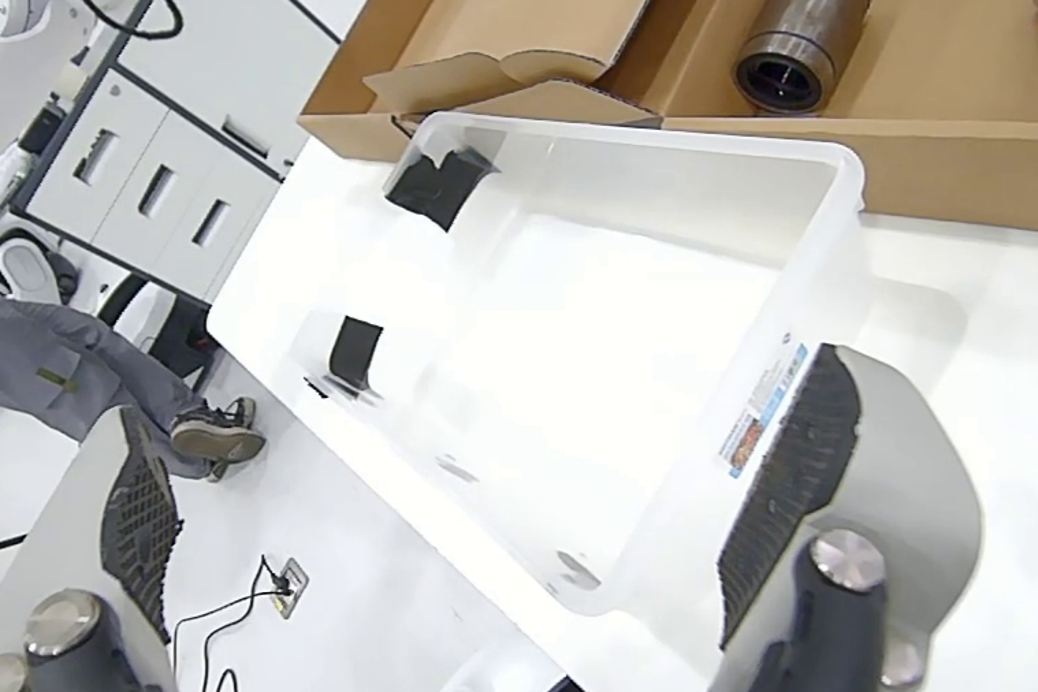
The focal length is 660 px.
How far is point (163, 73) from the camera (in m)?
1.40
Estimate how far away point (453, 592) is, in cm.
141.2
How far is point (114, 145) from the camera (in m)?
1.39
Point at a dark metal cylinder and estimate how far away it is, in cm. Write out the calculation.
Location: (803, 38)
Edge pixels: (763, 8), (852, 54)
Size in pixels = sqrt((852 - 763)^2 + (54 - 8)^2) = 100 px
True size: about 5.4 cm
Distance = focal length * true size / size in pixels = 660 * 5.4 / 100 = 35.6 cm
